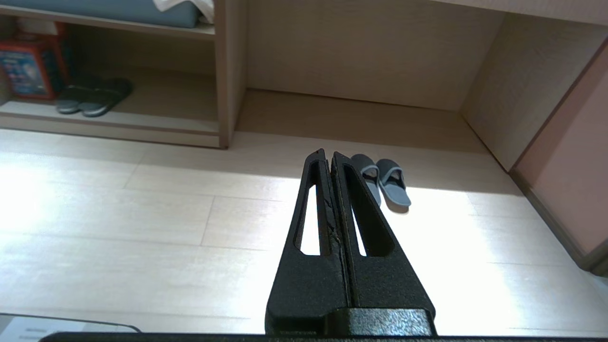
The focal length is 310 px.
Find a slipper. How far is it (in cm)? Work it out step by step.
Pixel: (391, 172)
Endpoints: (380, 187), (404, 180)
Apparent span = sqrt((404 - 380)**2 + (187 - 180)**2) = 25 px
Real span ~ 9.4 cm
Depth = focal length * real span / apparent span = 310 * 9.4 / 25 = 116.6 cm
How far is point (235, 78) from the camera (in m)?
1.161
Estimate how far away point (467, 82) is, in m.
1.570
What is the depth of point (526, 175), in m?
1.206
